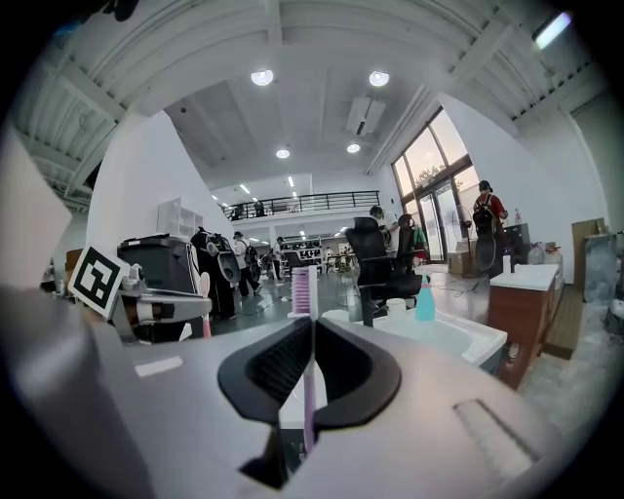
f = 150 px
Of pixel (278, 220) and pixel (422, 175), which lies nearer to the camera? Return JSON. Answer: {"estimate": "pixel (422, 175)"}
Distance of pixel (182, 204) from the lens? Use m. Return JSON. Answer: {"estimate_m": 2.07}
Depth of pixel (405, 168) from the viewer? Use m. Return JSON. Answer: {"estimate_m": 4.67}
hey which is further back, pixel (270, 235) or pixel (441, 257)
Return JSON. Answer: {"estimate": "pixel (270, 235)"}
Estimate how far pixel (182, 204) lies from pixel (405, 168) in the physical scene. Use m. Return JSON. Answer: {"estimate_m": 6.71}
